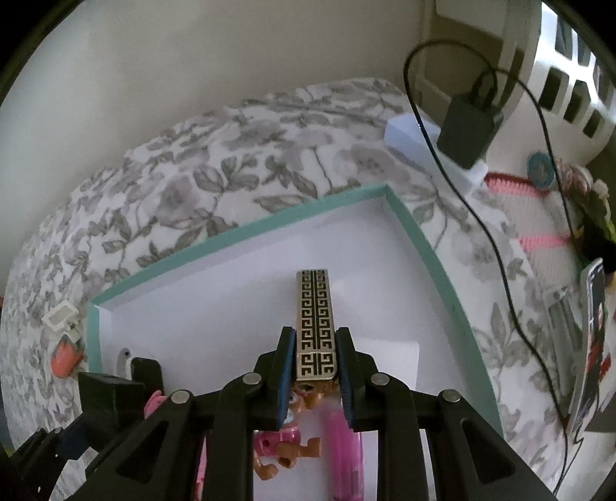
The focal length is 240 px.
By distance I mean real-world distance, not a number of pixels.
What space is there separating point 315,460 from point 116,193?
404 mm

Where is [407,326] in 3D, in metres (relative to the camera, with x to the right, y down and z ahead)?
(0.065, 0.038, 0.151)

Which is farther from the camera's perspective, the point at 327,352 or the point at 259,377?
the point at 327,352

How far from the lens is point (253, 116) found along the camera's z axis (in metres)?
0.273

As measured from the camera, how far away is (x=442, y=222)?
18.5cm

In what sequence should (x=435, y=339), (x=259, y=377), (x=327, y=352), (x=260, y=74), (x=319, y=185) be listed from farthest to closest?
(x=260, y=74)
(x=319, y=185)
(x=435, y=339)
(x=327, y=352)
(x=259, y=377)

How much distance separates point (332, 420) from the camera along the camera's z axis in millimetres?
125

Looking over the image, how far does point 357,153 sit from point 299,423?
0.246 m

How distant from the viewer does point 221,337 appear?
159mm

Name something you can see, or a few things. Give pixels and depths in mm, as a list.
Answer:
- gold lighter [315, 328]: 120 mm

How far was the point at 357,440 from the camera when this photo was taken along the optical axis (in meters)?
0.118

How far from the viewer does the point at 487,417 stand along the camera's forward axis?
0.343ft

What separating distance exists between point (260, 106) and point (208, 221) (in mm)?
213

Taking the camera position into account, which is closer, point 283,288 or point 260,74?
point 283,288

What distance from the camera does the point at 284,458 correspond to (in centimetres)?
11.5

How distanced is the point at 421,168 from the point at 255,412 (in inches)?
9.75

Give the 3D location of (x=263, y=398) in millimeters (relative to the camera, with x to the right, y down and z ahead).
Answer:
(-17, 44, 74)

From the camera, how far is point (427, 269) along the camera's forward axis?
0.154 meters
